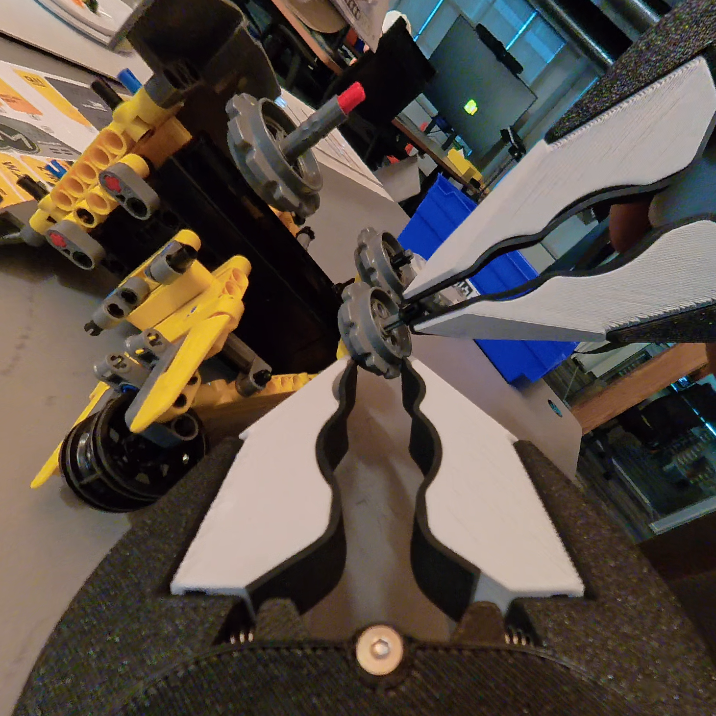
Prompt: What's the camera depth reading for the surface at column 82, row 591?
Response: 64mm.

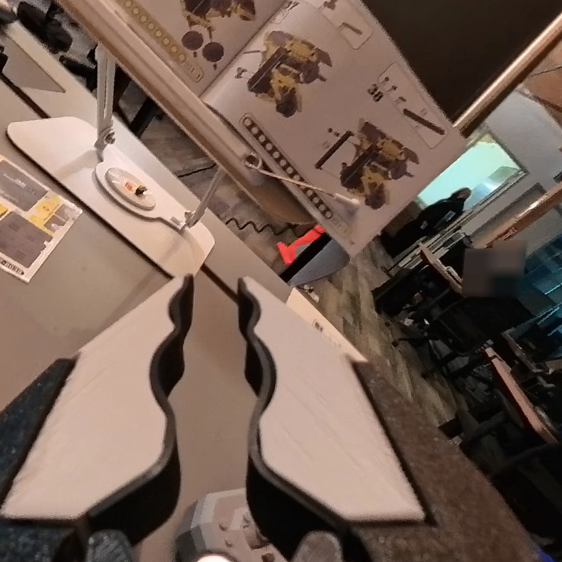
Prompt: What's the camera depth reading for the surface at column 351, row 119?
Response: 347mm.

